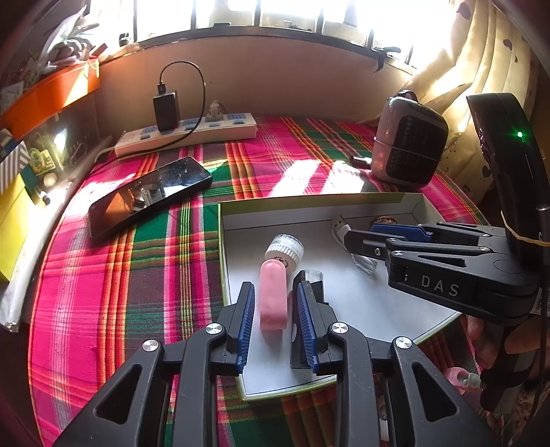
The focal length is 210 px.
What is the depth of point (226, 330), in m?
0.080
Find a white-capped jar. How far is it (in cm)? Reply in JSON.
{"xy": [284, 250], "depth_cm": 15.3}
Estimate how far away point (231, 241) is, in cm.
18.8
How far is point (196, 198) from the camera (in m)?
0.223
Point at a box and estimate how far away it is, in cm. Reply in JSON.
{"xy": [347, 201], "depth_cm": 20.0}
